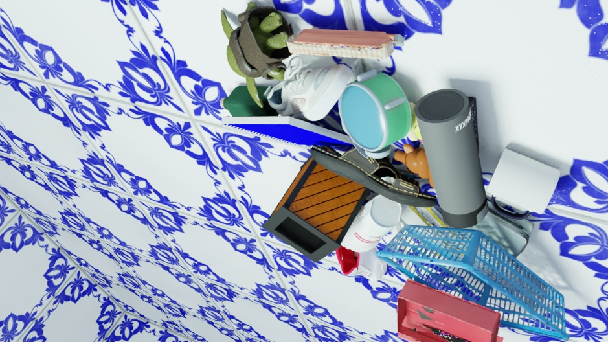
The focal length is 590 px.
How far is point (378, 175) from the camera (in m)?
1.103
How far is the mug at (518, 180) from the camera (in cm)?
99.0
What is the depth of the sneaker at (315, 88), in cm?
102.6
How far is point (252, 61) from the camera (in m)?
0.962
